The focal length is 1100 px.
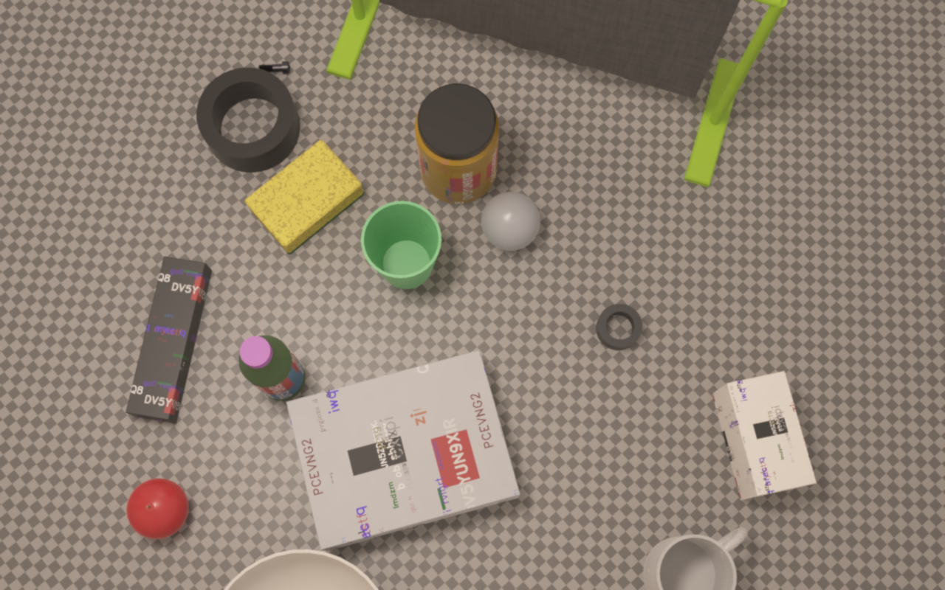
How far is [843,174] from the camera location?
1.291m

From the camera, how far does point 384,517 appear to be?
3.727 feet

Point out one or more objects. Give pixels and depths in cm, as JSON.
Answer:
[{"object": "cup", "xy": [401, 243], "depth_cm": 126.7}, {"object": "box", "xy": [401, 450], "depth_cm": 115.2}]

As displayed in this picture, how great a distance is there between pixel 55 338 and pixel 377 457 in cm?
40.4

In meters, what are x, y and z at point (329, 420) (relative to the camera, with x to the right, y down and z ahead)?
(-0.151, 0.133, 1.160)

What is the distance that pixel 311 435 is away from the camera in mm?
1156

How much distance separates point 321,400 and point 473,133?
32.4cm

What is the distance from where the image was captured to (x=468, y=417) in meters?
1.161

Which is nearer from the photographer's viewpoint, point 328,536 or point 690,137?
point 328,536

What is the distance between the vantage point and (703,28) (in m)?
1.088

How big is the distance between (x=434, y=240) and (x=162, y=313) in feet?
1.026

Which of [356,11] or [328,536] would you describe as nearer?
[328,536]

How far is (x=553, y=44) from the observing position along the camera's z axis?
1.212m

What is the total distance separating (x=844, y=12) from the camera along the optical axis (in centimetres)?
134.2

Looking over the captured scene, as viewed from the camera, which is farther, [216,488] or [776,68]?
[776,68]

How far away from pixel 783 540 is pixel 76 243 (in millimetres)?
865

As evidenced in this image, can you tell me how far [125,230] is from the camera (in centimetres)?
127.4

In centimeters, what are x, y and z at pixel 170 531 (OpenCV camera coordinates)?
(-31.8, 24.9, 115.3)
